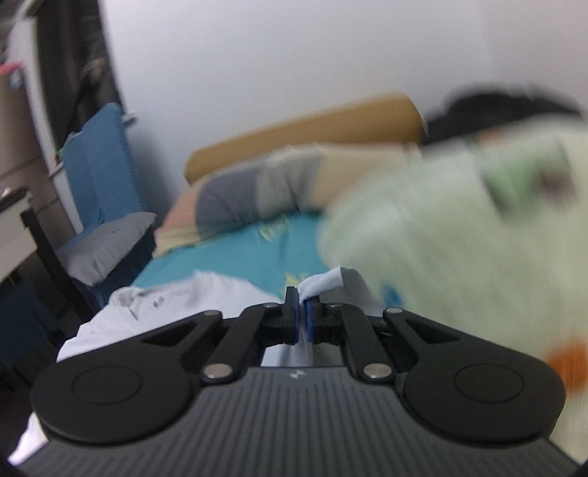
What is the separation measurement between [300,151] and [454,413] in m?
0.63

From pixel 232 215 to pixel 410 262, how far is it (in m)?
0.48

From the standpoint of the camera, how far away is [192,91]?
0.92m

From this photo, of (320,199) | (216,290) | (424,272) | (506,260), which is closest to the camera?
(506,260)

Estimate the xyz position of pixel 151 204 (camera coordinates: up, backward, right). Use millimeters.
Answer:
(118, -1191, -715)

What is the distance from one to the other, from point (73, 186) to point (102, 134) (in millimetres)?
535

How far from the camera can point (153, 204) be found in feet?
3.93

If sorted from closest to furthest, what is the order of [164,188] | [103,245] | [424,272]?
1. [424,272]
2. [103,245]
3. [164,188]

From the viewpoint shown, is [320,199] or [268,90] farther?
[268,90]

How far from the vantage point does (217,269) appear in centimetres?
50.3

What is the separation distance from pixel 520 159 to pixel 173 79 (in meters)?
1.16

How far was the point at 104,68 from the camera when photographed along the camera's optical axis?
3.183 feet

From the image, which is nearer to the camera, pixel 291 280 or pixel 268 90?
pixel 291 280

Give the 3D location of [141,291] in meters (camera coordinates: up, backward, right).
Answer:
(-0.122, -0.461, -0.307)

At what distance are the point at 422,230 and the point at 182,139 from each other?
108.1cm

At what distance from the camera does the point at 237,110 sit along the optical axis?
935 mm

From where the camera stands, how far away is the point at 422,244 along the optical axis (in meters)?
0.18

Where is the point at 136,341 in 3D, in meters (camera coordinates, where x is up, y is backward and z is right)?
(-0.032, -0.063, -0.046)

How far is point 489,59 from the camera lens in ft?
2.19

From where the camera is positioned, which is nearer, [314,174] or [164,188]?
[314,174]

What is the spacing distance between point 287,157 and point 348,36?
534mm

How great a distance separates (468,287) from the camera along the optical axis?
0.14 m

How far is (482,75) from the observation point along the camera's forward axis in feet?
2.31
